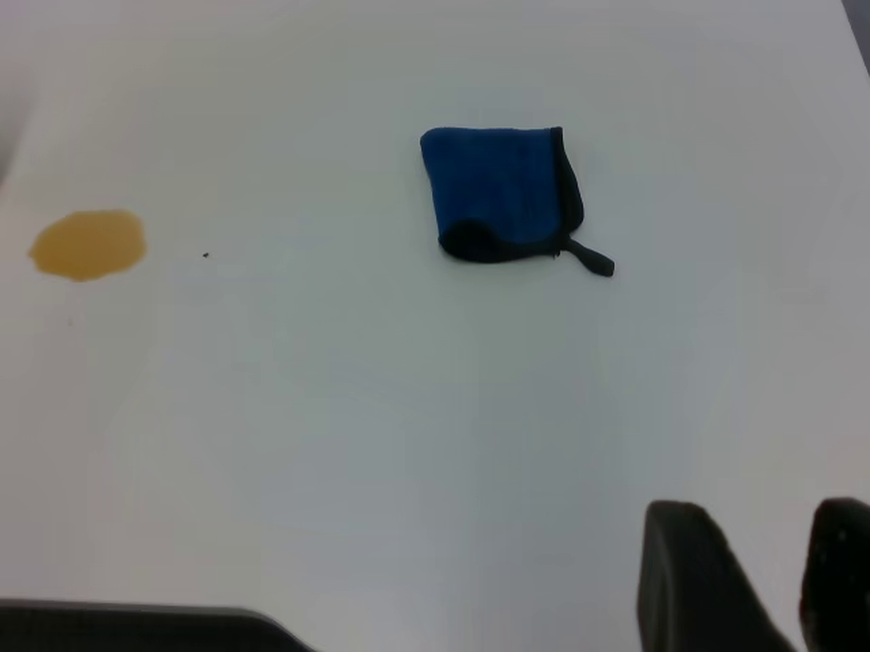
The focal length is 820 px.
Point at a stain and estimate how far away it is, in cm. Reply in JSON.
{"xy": [90, 245], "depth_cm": 59.7}
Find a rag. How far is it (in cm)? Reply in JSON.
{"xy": [496, 190], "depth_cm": 60.5}
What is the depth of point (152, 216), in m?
0.612
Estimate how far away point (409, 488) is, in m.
0.502
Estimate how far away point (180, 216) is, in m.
0.612
